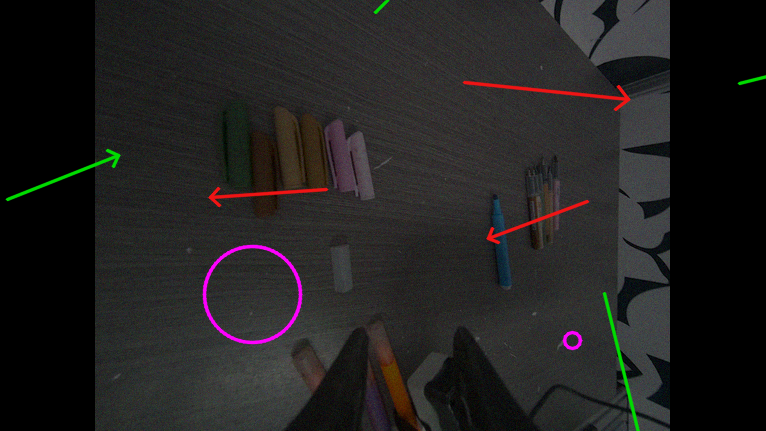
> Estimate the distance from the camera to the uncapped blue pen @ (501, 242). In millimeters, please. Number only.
313
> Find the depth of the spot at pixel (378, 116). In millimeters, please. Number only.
241
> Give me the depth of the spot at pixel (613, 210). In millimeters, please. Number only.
535
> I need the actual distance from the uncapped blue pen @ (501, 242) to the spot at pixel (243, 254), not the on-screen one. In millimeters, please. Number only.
291
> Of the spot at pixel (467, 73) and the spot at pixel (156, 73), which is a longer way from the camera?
spot at pixel (467, 73)
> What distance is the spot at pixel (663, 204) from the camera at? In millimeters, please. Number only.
518
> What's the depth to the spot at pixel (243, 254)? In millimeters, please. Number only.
192
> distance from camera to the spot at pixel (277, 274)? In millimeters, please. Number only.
202
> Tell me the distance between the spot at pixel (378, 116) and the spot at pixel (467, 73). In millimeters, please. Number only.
152
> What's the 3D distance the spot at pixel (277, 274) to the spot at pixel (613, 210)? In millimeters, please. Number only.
736
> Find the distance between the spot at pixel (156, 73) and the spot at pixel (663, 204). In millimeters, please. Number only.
910
